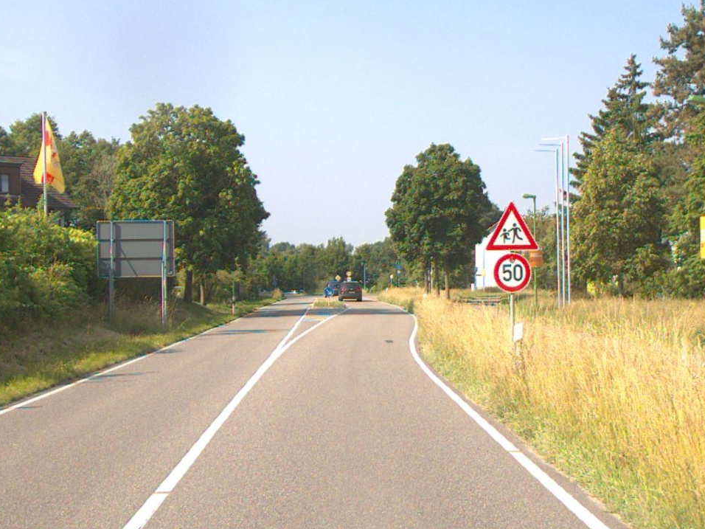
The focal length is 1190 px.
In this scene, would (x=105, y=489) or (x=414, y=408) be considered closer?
(x=105, y=489)

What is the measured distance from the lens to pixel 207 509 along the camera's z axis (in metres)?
8.15

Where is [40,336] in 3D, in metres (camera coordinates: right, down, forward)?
(-7.35, 1.61, 28.09)

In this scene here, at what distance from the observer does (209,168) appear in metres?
64.3

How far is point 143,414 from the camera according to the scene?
47.4ft

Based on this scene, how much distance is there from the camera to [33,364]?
23.4 metres

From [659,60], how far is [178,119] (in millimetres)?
26945

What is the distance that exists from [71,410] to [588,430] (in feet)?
24.8

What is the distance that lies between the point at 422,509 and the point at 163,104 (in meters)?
56.8

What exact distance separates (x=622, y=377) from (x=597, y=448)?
115 cm

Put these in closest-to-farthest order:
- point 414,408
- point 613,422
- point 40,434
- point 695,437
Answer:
point 695,437, point 613,422, point 40,434, point 414,408

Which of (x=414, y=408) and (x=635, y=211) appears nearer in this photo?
(x=414, y=408)

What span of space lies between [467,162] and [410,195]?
4820 mm

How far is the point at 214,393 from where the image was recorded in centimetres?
1684

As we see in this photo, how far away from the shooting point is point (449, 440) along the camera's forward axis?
1187cm

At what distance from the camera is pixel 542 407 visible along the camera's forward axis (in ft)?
38.6

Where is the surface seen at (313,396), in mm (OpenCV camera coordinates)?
(-529, 1719, 16222)

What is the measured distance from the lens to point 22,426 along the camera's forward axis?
44.6 ft

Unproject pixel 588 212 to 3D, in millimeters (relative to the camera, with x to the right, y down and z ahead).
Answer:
(11946, -2539, 60301)

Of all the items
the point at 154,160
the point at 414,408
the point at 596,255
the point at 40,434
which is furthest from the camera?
the point at 154,160

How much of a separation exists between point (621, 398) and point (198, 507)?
149 inches

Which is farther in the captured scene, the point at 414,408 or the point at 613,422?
the point at 414,408

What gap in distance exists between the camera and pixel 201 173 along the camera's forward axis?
66114 millimetres
